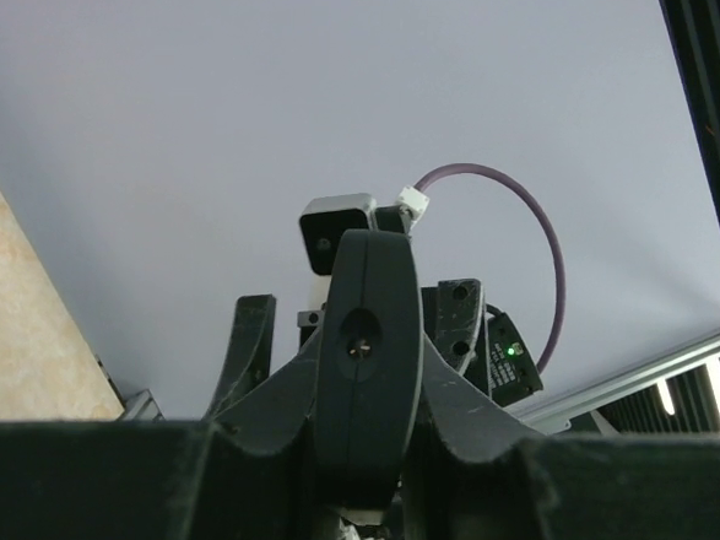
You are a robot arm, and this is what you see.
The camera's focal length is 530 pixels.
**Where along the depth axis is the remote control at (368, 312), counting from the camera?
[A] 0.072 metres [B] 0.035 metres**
A

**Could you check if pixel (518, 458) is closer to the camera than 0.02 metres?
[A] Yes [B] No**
B

